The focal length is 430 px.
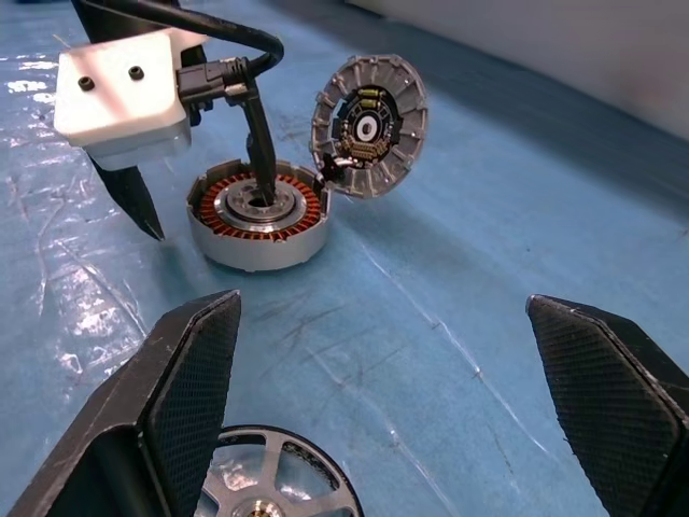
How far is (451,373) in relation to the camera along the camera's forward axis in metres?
0.235

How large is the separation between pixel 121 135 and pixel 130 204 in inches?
3.92

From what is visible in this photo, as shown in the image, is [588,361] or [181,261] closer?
[588,361]

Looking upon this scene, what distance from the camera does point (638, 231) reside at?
1.136 ft

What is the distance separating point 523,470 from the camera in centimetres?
19.9

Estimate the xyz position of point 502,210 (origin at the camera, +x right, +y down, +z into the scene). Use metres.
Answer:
(0.135, -0.043, 0.352)

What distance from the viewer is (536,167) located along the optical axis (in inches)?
16.06

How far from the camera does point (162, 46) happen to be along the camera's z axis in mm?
166

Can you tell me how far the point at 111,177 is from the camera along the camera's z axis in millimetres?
238

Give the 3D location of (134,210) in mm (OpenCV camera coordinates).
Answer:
(-121, -31, 251)

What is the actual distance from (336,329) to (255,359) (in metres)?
0.050

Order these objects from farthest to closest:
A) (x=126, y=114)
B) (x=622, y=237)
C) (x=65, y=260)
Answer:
(x=622, y=237)
(x=65, y=260)
(x=126, y=114)

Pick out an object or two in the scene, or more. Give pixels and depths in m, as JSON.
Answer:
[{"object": "motor housing", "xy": [255, 214], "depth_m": 0.267}]

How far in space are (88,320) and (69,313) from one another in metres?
0.013

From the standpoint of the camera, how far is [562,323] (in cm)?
8.9

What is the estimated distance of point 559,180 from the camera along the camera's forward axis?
0.394 meters

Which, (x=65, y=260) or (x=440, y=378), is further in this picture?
(x=65, y=260)

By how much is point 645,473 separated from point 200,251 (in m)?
0.264
